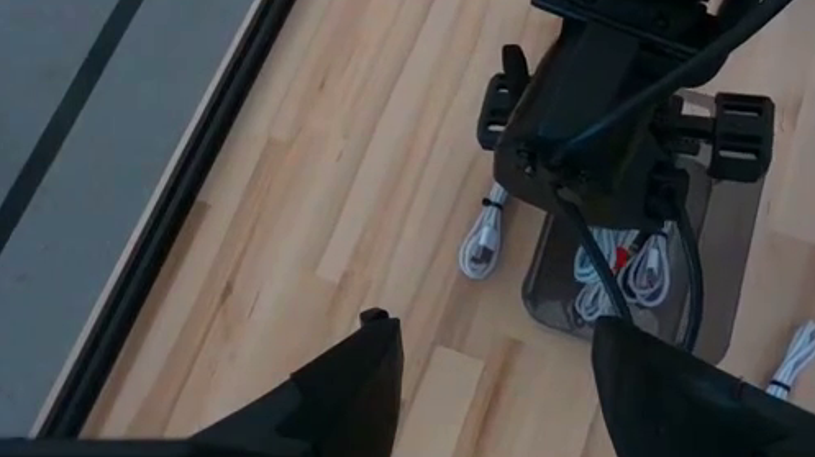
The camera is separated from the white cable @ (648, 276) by 42.4 centimetres.
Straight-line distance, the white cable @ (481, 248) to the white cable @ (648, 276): 13.6 centimetres.
